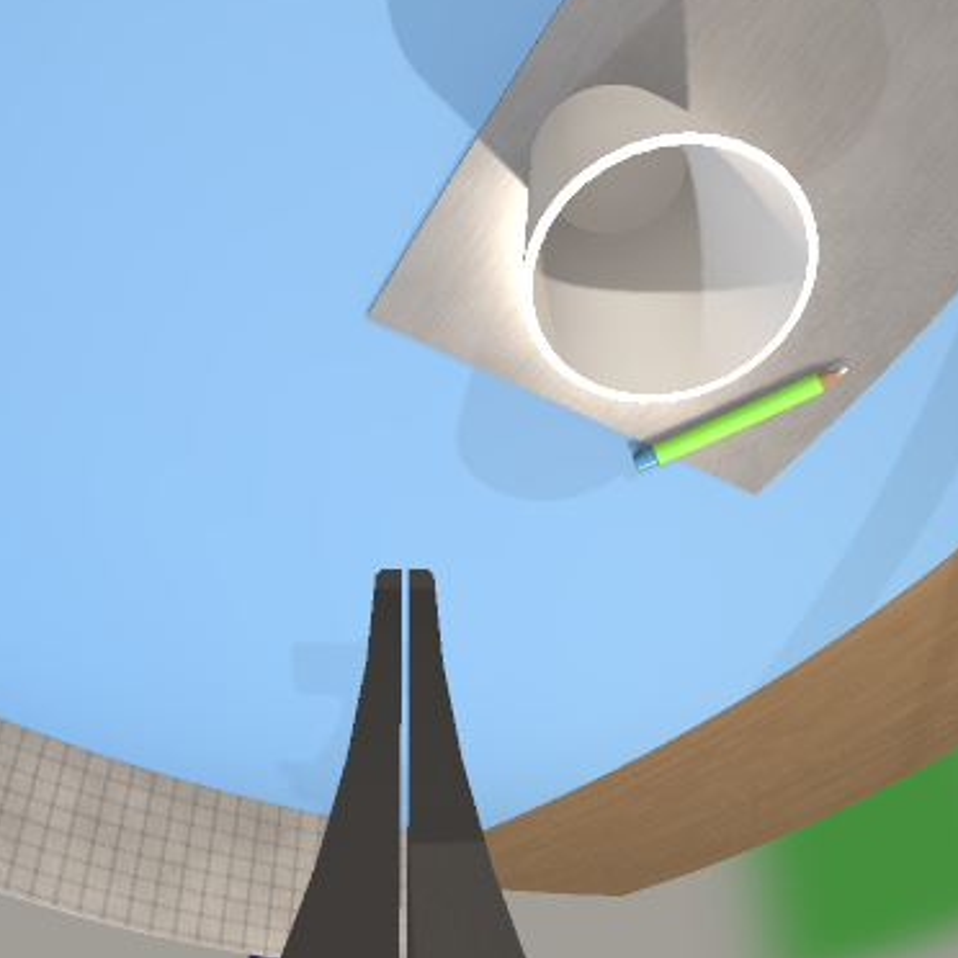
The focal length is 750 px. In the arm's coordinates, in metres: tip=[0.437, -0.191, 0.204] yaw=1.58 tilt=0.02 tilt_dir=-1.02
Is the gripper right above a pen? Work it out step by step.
Pen: pixel (735, 421)
Spot straight below the gripper: (414, 125)
Error right in the picture: about 0.151 m
Error up in the picture: about -0.130 m
Picture right, in the arm's axes = (cos(yaw), sin(yaw)) = (cos(1.58), sin(1.58)) = (-0.009, 1.000)
Picture up, in the arm's axes = (-sin(yaw), cos(yaw)) = (-1.000, -0.009)
Move = error right * picture right + error up * picture up = 0.151 * (-0.009, 1.000) + (-0.130) * (-1.000, -0.009) = (0.129, 0.152) m
New position = tip + move = (0.437, -0.191) + (0.129, 0.152) = (0.566, -0.039) m
Distance to move = sqrt(0.129^2 + 0.152^2) = 0.199 m
Lined up (within 0.02 m)? 0.199 >= 0.02, so no
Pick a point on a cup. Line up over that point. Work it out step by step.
Cup: pixel (657, 248)
Spot straight below the gripper: (414, 125)
Error right in the picture: about 0.090 m
Error up in the picture: about -0.036 m
Picture right, in the arm's axes = (cos(yaw), sin(yaw)) = (cos(1.58), sin(1.58)) = (-0.009, 1.000)
Picture up, in the arm's axes = (-sin(yaw), cos(yaw)) = (-1.000, -0.009)
Move = error right * picture right + error up * picture up = 0.090 * (-0.009, 1.000) + (-0.036) * (-1.000, -0.009) = (0.035, 0.090) m
New position = tip + move = (0.437, -0.191) + (0.035, 0.090) = (0.472, -0.101) m
Distance to move = sqrt(0.035^2 + 0.090^2) = 0.097 m
Already lined up (within 0.02 m)? 0.097 >= 0.02, so no
